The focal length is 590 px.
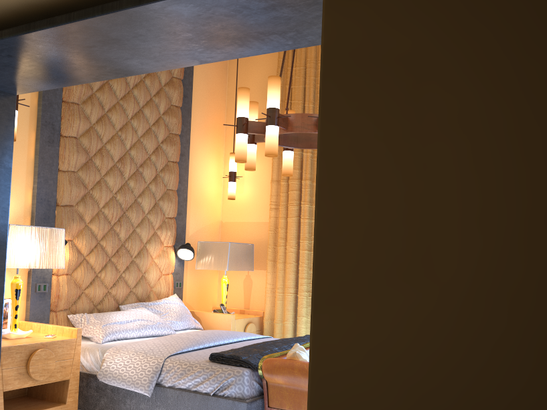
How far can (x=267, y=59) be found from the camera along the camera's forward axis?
6.94 m

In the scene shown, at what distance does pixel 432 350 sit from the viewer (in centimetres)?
90

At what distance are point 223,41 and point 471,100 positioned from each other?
5.32 feet

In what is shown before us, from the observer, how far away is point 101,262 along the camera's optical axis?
5316 millimetres

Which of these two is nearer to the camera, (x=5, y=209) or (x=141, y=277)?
(x=5, y=209)

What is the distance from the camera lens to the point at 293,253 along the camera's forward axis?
6.26 m

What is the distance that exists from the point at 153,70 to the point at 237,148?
1506 mm

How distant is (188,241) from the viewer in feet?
21.4

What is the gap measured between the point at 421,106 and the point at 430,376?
421 mm

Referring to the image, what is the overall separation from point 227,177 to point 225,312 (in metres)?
1.58

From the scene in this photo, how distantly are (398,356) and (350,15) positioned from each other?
575mm

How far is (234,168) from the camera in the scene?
22.2 feet

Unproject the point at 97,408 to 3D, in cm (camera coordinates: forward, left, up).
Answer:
(440, 132, -153)

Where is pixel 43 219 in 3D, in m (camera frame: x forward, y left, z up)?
(4.85, 1.87, -0.12)

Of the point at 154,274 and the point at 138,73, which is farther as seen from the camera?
the point at 154,274

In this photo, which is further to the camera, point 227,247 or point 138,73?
point 227,247

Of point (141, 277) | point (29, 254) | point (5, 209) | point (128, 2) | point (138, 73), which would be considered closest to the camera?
point (128, 2)

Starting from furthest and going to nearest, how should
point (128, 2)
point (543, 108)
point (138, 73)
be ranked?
point (138, 73)
point (128, 2)
point (543, 108)

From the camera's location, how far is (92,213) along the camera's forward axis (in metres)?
5.24

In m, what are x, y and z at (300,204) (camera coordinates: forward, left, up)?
(6.35, -0.29, 0.01)

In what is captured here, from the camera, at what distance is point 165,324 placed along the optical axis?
5.29m

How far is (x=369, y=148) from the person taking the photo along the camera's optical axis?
0.98 m

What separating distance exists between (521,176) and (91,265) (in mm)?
4858
